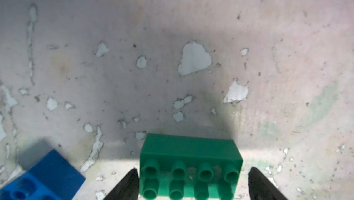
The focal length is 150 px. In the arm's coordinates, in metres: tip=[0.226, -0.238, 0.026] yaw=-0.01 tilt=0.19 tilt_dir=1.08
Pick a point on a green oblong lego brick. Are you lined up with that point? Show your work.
Green oblong lego brick: pixel (190, 165)
Where the gripper would land: (193, 170)
Gap right in the image ≈ -0.002 m
Gap up in the image ≈ 0.008 m
Image right, in the arm's axes = (cos(yaw), sin(yaw)) = (cos(-0.01), sin(-0.01)) = (1.000, -0.010)
Image up, in the arm's axes = (-sin(yaw), cos(yaw)) = (0.010, 1.000)
Move = gap right × image right + gap up × image up = -0.002 × (1.000, -0.010) + 0.008 × (0.010, 1.000) = (-0.002, 0.008) m
New position = tip + move = (0.226, -0.238) + (-0.002, 0.008) = (0.224, -0.230) m
Length of the move = √((-0.002)² + 0.008²) = 0.008 m
Lined up (within 0.02 m)? 0.008 < 0.02, so yes
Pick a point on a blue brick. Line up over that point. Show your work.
Blue brick: pixel (39, 180)
Where the gripper would land: (193, 170)
Gap right in the image ≈ -0.093 m
Gap up in the image ≈ 0.001 m
Image right, in the arm's axes = (cos(yaw), sin(yaw)) = (cos(-0.01), sin(-0.01)) = (1.000, -0.010)
Image up, in the arm's axes = (-sin(yaw), cos(yaw)) = (0.010, 1.000)
Move = gap right × image right + gap up × image up = -0.093 × (1.000, -0.010) + 0.001 × (0.010, 1.000) = (-0.093, 0.002) m
New position = tip + move = (0.226, -0.238) + (-0.093, 0.002) = (0.133, -0.236) m
Length of the move = √((-0.093)² + 0.002²) = 0.093 m
Lined up before the move (within 0.02 m)? 0.093 ≥ 0.02, so no
